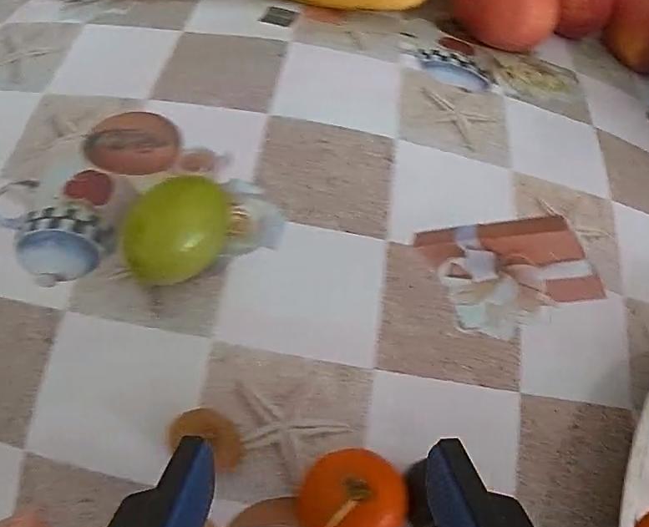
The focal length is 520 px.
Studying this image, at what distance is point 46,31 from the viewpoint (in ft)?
0.896

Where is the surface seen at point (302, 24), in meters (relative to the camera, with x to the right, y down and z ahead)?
(-0.013, -0.151, 0.298)

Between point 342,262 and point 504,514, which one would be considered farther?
point 342,262

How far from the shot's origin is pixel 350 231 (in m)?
0.232

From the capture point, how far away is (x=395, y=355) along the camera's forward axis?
8.16 inches

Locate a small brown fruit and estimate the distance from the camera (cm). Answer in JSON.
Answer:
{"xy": [205, 421], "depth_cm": 16.4}

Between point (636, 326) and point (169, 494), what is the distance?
0.791ft

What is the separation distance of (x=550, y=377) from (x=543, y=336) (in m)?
0.020

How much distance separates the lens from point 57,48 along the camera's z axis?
267 millimetres

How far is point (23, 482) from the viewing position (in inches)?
6.31

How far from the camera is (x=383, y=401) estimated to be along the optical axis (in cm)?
19.7

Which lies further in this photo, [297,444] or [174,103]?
[174,103]

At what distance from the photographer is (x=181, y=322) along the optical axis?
0.202 metres

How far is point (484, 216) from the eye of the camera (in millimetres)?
246

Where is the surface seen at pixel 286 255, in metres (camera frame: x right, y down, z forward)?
(-0.017, -0.004, 0.222)

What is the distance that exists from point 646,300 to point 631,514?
0.128m

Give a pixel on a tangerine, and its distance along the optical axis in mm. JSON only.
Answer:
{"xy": [353, 499], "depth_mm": 149}

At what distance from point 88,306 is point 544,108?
28.2 centimetres

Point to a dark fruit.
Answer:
[419,501]

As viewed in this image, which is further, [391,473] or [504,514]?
[391,473]

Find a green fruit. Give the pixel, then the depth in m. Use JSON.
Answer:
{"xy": [177, 230], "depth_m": 0.186}
